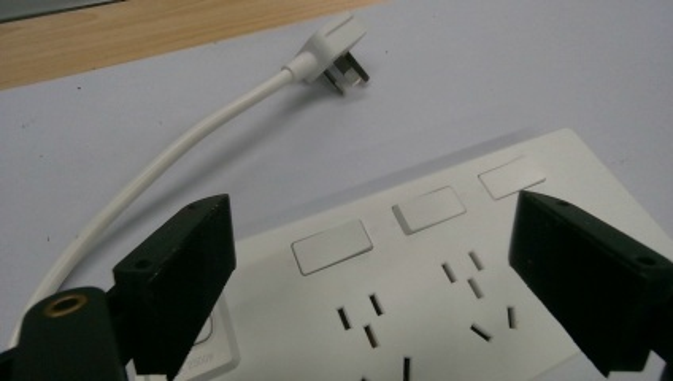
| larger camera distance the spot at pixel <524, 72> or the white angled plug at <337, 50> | the spot at pixel <524, 72> |
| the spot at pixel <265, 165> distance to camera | 0.18 meters |
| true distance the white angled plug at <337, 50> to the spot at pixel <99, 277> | 0.16 meters |
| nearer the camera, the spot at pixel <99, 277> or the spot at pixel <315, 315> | the spot at pixel <315, 315> |
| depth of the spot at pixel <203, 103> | 0.20 meters |
